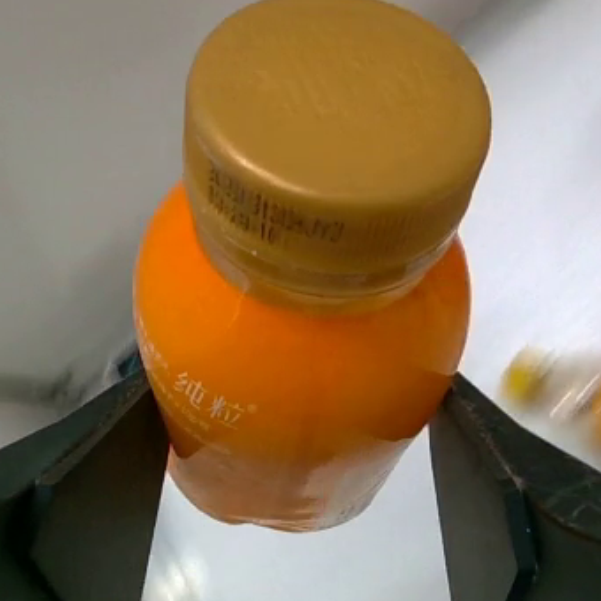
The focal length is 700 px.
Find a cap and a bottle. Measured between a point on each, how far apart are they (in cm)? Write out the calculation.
Cap: pixel (340, 114), depth: about 7.6 cm
Bottle: pixel (304, 292), depth: about 8.5 cm
Gap across the image: about 2.0 cm
Depth gap = 8.5 - 7.6 = 0.9 cm
Distance = sqrt(gap across the image^2 + depth gap^2) = sqrt(2.0^2 + 0.9^2) = 2.2 cm
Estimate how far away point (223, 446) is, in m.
0.108
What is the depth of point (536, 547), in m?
0.076
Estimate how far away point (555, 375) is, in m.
0.453
